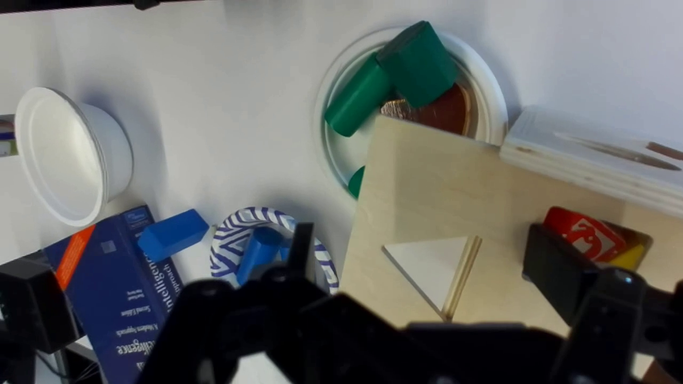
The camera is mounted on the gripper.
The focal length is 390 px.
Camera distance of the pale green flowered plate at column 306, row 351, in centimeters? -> Can't see any pale green flowered plate.
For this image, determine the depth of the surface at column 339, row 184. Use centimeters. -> 33.7
